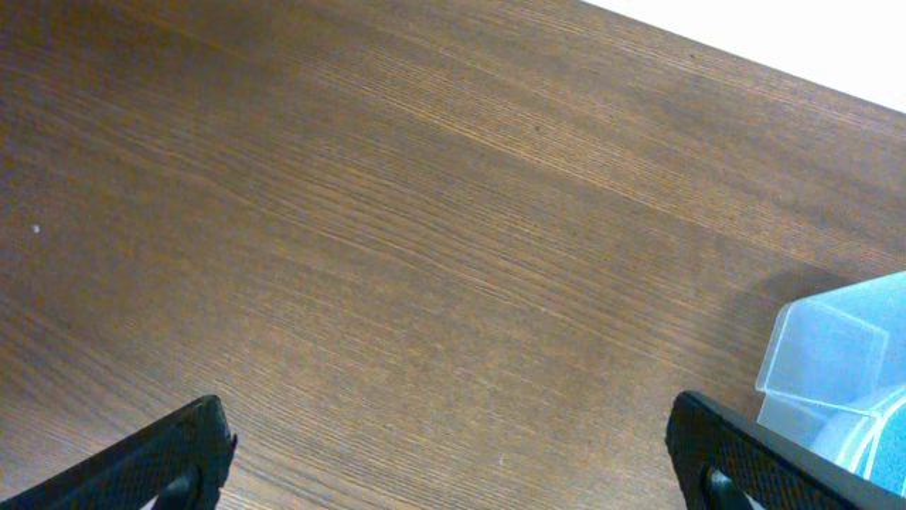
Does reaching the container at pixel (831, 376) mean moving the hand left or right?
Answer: That's right.
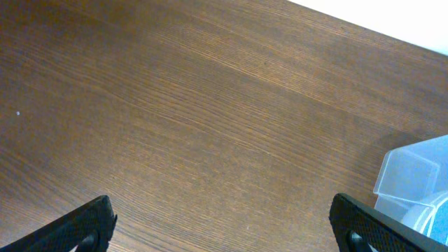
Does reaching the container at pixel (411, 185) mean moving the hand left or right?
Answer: That's right.
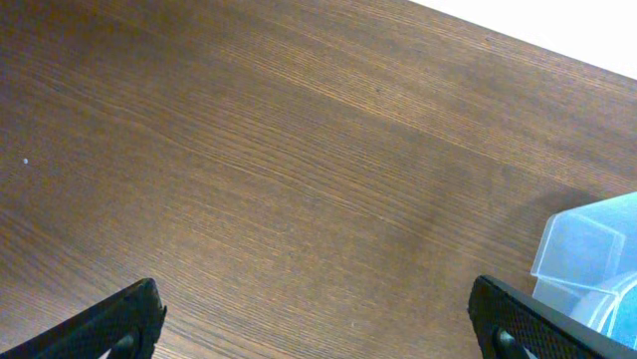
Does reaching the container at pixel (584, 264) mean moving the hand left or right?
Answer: That's right.
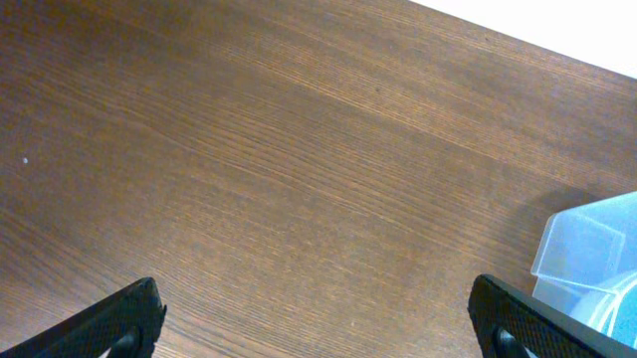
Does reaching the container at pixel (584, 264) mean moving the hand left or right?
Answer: That's right.
